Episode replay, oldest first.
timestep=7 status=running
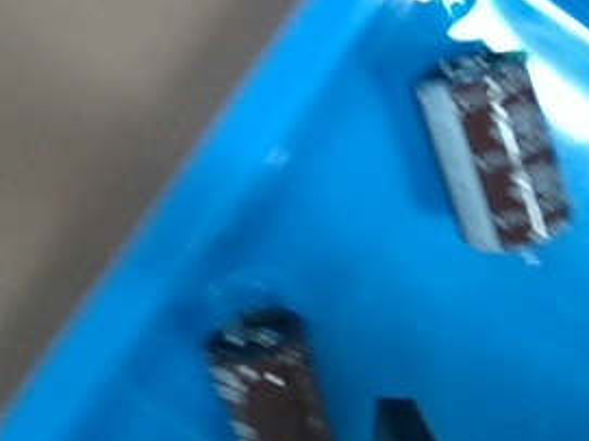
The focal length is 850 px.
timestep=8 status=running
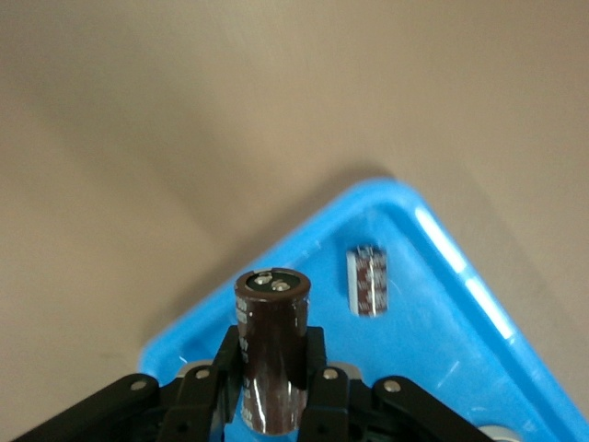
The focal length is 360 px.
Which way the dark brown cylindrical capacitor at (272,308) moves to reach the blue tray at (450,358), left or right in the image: right.
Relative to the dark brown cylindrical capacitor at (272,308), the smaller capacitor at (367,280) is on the right in the image.
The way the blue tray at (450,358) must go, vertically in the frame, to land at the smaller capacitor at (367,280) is up.
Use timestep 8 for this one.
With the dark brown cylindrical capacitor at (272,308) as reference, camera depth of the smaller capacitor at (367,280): farther.
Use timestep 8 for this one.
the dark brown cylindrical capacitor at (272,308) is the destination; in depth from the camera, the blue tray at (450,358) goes closer
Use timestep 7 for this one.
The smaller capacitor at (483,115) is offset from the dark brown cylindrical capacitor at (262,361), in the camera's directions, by 5.2 cm to the right, 6.4 cm up and 1.6 cm back.
